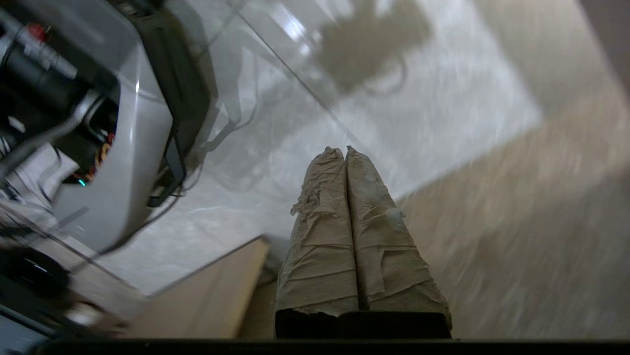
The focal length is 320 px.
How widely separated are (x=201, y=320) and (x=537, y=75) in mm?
933

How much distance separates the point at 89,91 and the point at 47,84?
0.060 metres

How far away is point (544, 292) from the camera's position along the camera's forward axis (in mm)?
429

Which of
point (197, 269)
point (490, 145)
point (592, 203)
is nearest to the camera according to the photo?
point (592, 203)

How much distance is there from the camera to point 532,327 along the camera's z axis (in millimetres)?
411

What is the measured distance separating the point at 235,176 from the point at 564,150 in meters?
0.733

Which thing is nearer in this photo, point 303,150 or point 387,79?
point 387,79

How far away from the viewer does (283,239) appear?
976 mm

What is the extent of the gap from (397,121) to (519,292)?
395mm

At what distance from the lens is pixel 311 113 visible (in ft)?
2.373

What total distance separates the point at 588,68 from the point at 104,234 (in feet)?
3.400

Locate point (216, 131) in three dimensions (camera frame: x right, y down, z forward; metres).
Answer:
(-0.251, -0.116, 0.793)

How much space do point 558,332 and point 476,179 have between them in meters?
0.342

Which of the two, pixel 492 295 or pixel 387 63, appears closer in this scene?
pixel 492 295

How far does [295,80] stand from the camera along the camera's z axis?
0.683m

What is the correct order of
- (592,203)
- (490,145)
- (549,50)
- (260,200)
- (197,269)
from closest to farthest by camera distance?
(592,203) → (549,50) → (490,145) → (260,200) → (197,269)

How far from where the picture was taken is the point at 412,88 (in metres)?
0.647

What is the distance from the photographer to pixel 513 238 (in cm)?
51.6

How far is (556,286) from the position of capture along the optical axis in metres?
0.424

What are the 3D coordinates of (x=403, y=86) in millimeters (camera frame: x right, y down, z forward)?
(178, -187, 647)

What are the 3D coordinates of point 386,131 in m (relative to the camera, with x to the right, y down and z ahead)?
(0.157, -0.103, 0.715)

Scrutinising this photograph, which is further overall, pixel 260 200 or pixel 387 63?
pixel 260 200

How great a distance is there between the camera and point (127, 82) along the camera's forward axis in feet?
1.562
